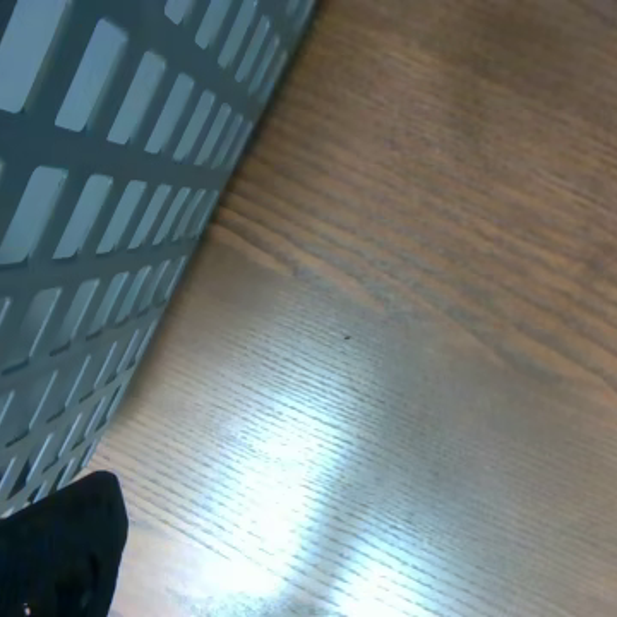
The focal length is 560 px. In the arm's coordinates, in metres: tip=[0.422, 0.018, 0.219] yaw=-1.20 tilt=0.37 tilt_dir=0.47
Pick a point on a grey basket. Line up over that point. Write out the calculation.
Grey basket: pixel (47, 119)
Where the gripper would land: (401, 333)
Error right in the picture ≈ -0.077 m
Error up in the picture ≈ 0.074 m
Picture right, in the arm's axes = (cos(yaw), sin(yaw)) = (cos(-1.20), sin(-1.20)) = (0.362, -0.932)
Picture up, in the arm's axes = (-sin(yaw), cos(yaw)) = (0.932, 0.362)
Move = error right × picture right + error up × picture up = -0.077 × (0.362, -0.932) + 0.074 × (0.932, 0.362) = (0.041, 0.099) m
Goal = tip + move = (0.422, 0.018) + (0.041, 0.099) = (0.463, 0.117) m
Distance to move = √(0.041² + 0.099²) = 0.107 m
Lined up already (within 0.02 m)? 0.107 ≥ 0.02, so no
